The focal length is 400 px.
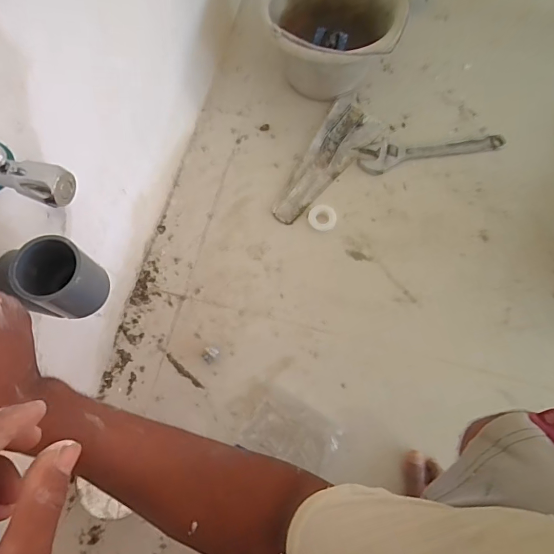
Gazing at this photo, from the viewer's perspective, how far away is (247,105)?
0.821 m

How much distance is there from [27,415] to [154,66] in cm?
55.1

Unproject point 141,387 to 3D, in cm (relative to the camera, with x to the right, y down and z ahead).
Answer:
(-22.1, 18.0, 66.2)

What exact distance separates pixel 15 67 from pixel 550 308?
820 millimetres

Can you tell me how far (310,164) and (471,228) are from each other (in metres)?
0.316

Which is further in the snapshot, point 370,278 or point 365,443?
point 370,278

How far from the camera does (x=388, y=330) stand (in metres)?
0.706

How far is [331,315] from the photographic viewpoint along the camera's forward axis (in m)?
0.699

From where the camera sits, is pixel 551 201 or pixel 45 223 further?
pixel 551 201

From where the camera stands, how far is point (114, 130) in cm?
53.8

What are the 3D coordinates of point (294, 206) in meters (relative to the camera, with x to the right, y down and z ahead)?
(0.032, -0.131, 0.752)

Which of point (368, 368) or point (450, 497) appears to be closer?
point (450, 497)

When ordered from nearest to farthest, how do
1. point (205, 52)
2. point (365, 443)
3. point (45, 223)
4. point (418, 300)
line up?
point (45, 223)
point (365, 443)
point (418, 300)
point (205, 52)

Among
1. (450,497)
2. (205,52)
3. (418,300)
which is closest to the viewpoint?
(450,497)

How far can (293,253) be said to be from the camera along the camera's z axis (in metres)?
0.727

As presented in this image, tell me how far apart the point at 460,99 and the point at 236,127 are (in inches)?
18.30

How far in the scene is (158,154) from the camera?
677mm

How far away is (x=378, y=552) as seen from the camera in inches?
9.41

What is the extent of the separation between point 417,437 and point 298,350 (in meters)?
0.234

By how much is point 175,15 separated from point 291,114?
277 mm

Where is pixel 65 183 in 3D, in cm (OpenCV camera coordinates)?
(-17.4, -7.7, 33.3)

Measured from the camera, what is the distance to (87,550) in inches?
23.46

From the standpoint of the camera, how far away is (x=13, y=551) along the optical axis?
179mm
